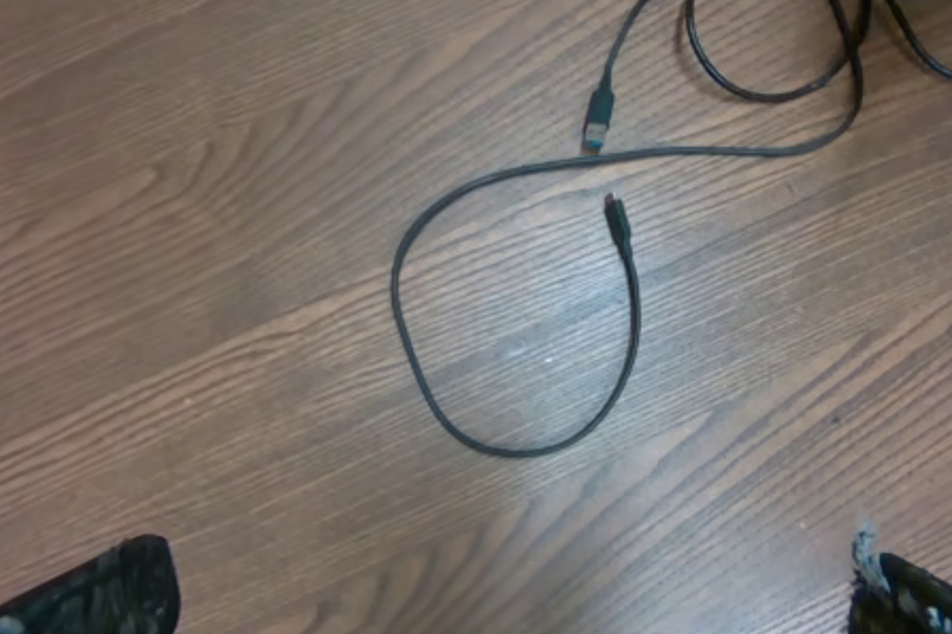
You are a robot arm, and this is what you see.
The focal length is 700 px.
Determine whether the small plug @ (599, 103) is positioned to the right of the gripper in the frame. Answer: yes
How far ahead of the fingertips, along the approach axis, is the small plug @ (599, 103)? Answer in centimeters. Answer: 37.9 centimeters
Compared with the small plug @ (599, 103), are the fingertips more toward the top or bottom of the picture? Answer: bottom
